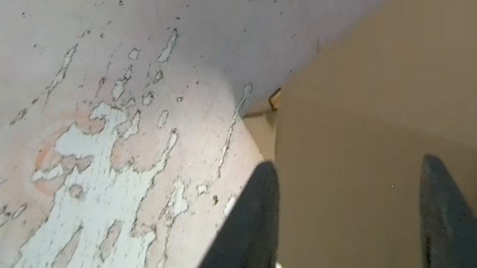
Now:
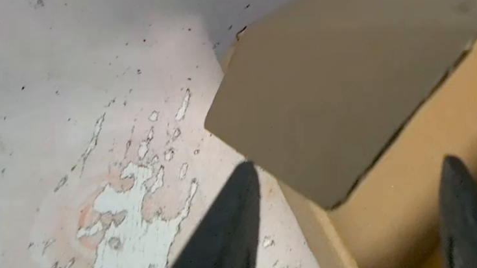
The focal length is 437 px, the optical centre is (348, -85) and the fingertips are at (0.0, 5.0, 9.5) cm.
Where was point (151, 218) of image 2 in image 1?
[121, 167]
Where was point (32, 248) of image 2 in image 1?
out of view
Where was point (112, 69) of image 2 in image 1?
out of view
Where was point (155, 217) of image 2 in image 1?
[126, 167]
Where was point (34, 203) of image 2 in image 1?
out of view
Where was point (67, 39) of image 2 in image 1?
out of view
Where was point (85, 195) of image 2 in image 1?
[47, 133]
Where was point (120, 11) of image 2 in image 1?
out of view
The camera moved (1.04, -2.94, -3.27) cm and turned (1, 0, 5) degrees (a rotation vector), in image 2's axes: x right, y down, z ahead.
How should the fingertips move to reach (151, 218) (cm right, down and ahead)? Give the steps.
Match in image 1: (121, 167)
Lens distortion: small, but non-square pixels can throw off triangulation
Depth by eye ≈ 22.5 cm
Right of the camera ≈ -10.1 cm
Down from the camera ≈ 14.5 cm
From the fingertips = (right, down, depth) - fingertips = (-10.1, 14.5, 22.5) - (0.0, 5.0, 9.5) = (-10.1, 9.5, 13.0) cm
If I closed now, would that point be between the fingertips? no
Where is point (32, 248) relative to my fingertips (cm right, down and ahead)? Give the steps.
Match in image 1: out of view, so can't triangulate
Depth by eye ≈ 20.2 cm
Right of the camera ≈ -14.6 cm
Down from the camera ≈ 14.4 cm
From the fingertips = (right, down, depth) - fingertips = (-14.6, 14.4, 20.2) - (0.0, 5.0, 9.5) = (-14.6, 9.4, 10.7) cm
If I closed now, would that point be between the fingertips? no
